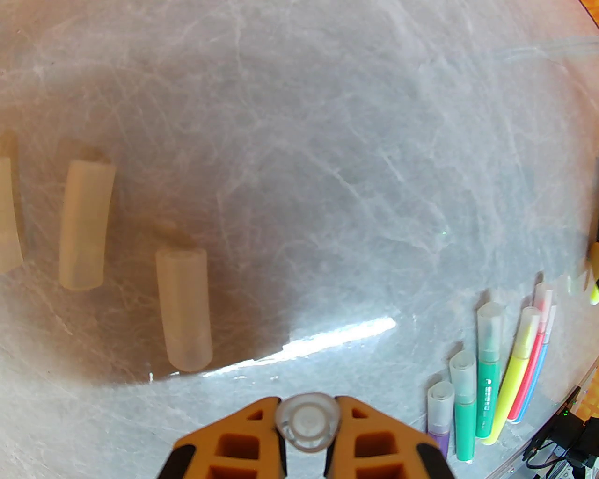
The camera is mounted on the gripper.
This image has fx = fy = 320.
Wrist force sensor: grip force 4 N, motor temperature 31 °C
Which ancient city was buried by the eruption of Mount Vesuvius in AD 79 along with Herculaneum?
Pompeii
please estimate depth for the loose caps seen at column 185, row 308
~8.6 cm
Looking at this photo, is point column 436, row 393 farther from the camera than point column 217, row 402?
yes
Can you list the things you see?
I see loose translucent caps, a group of colourful markers, a grey marbled tabletop, my gripper fingers holding a whitish cylindrical object, and some black equipment with a cable at the edge.
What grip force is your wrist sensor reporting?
4 N
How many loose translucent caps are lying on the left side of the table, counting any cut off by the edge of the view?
Three caps
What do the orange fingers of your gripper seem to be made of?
They seem to be made of plastic.
Judging by depth only, is point column 104, row 114 nearer to the viewer than point column 353, row 351?
yes
